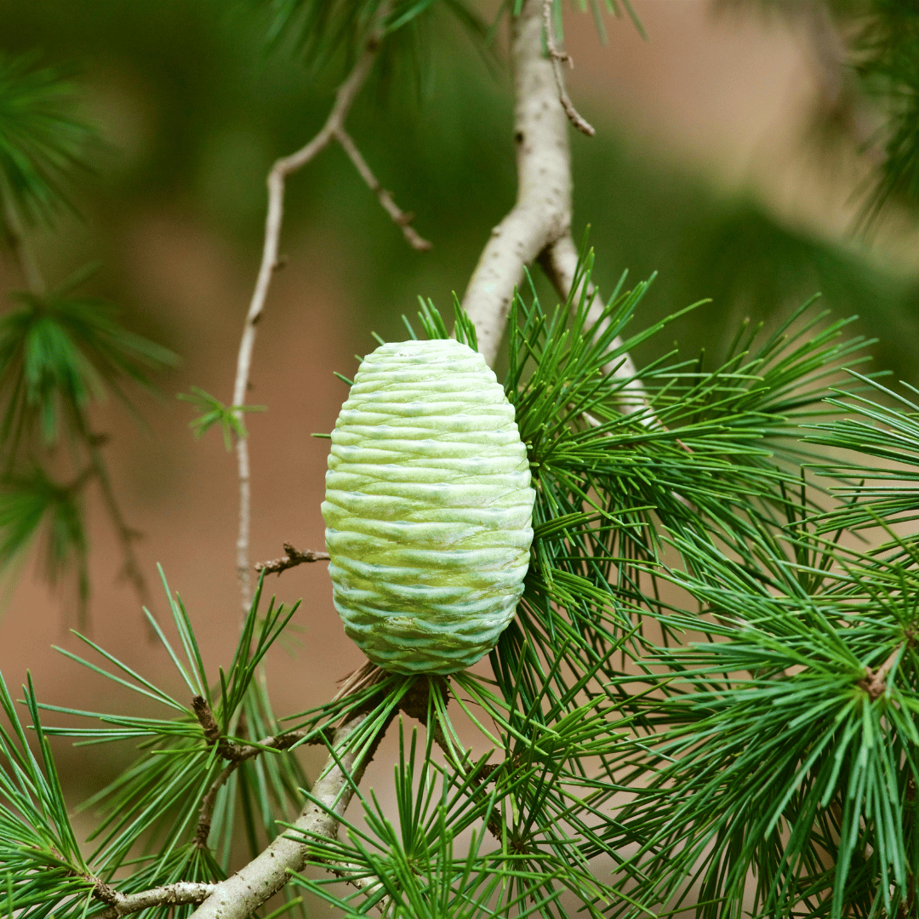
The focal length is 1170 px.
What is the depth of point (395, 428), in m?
0.267
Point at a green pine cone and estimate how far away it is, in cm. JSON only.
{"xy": [427, 507], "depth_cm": 26.1}
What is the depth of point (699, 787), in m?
0.260
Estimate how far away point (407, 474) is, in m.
0.262
